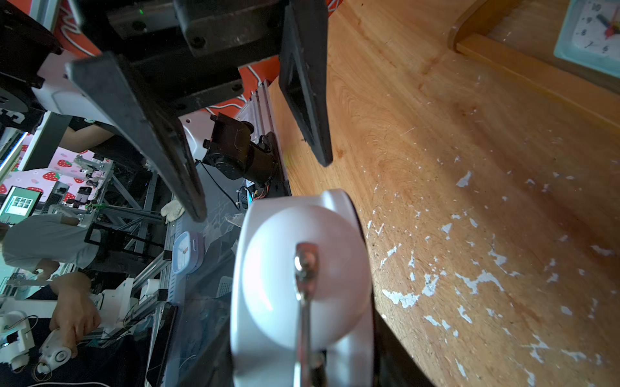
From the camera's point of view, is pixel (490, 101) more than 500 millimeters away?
no
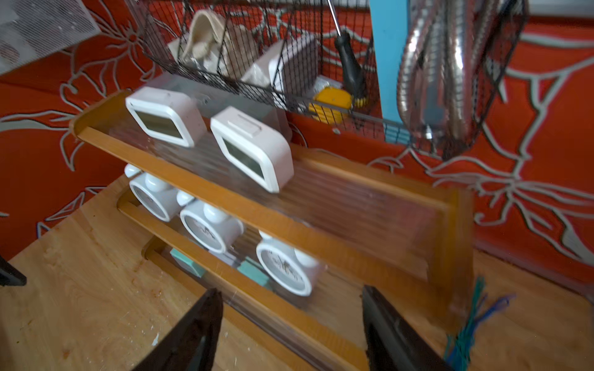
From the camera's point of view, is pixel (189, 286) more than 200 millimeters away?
yes
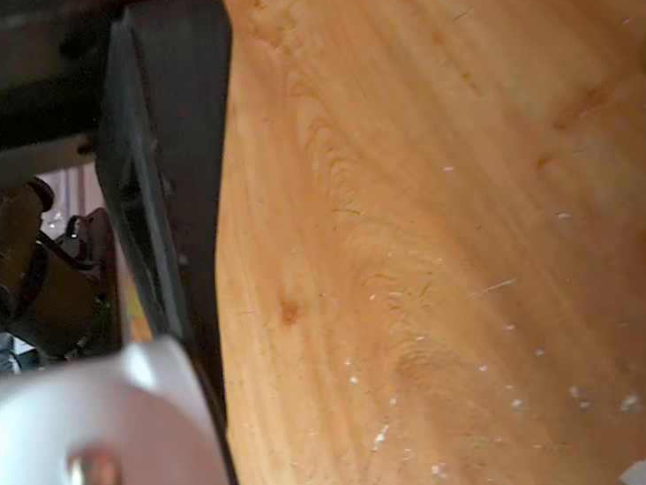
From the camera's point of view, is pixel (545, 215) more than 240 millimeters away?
yes
